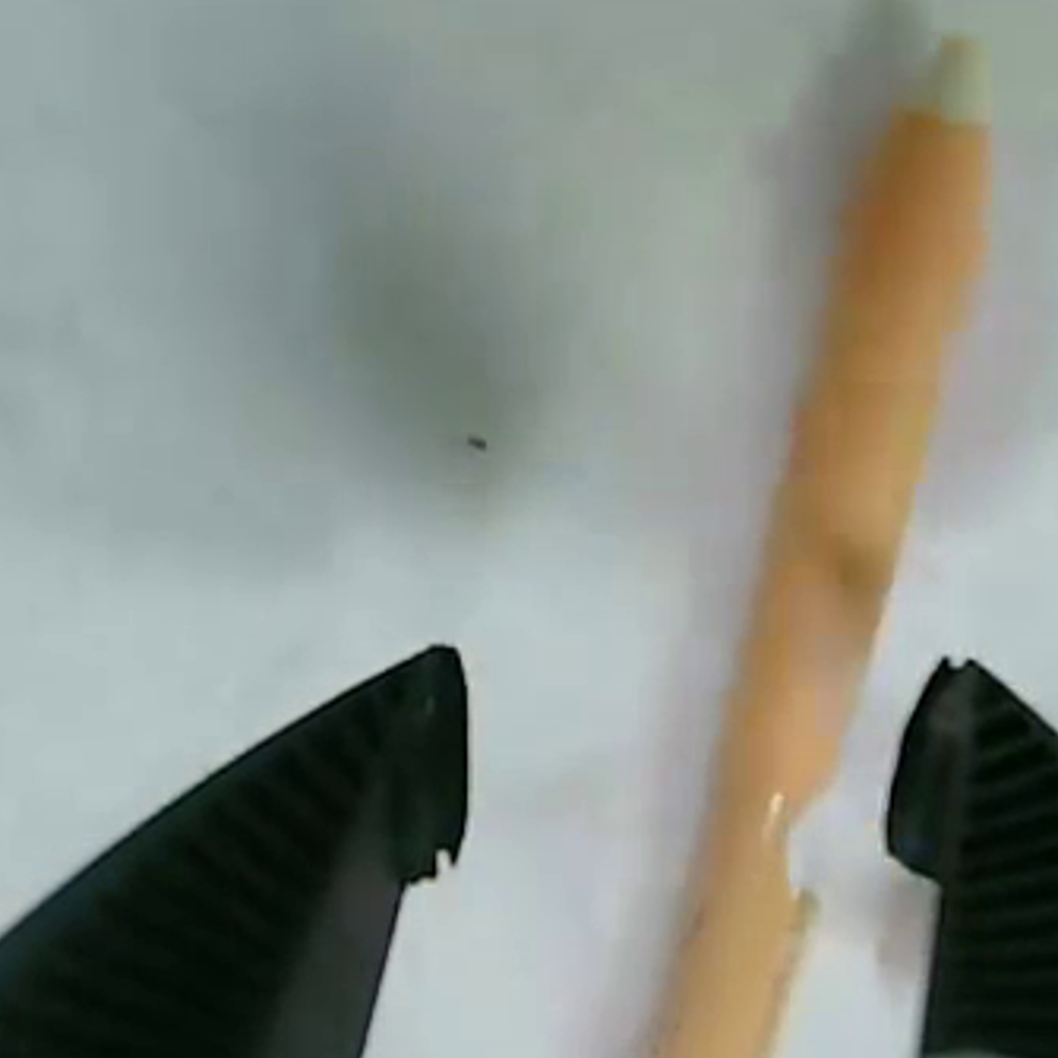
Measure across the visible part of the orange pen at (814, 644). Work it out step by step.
Real span ~ 1.4 cm
Endpoints: (750, 628), (869, 658)
Span in the image = sqrt((869 - 750)**2 + (658 - 628)**2) = 123 px
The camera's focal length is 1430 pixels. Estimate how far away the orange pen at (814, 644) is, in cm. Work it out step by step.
Depth = focal length * real span / span in the image = 1430 * 1.4 / 123 = 16.3 cm
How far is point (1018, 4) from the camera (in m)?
0.141
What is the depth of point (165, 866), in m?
0.101
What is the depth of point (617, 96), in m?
0.142
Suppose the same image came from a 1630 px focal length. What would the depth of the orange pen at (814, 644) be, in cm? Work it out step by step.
Depth = focal length * real span / span in the image = 1630 * 1.4 / 123 = 18.6 cm
